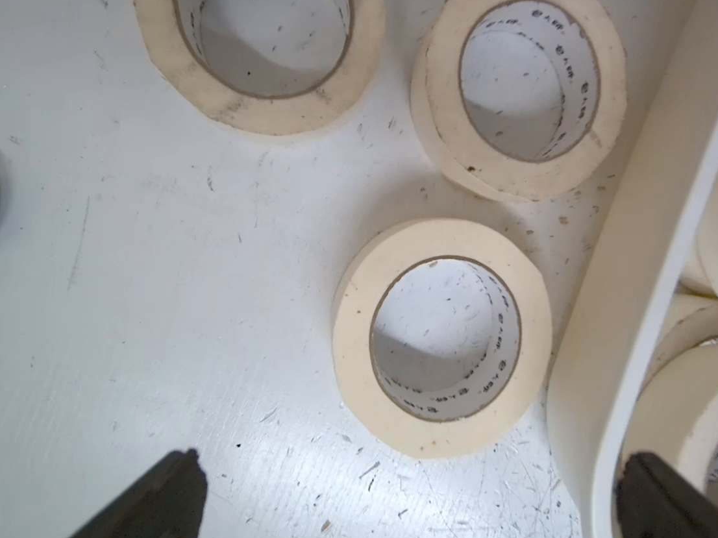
Question: Which side edge of the image is the storage box seen at x=667, y=244 not close to, left or right?
Answer: Left

Question: Would nudging the camera rightward bring the storage box seen at x=667, y=244 closer to the middle of the view?
Answer: Yes

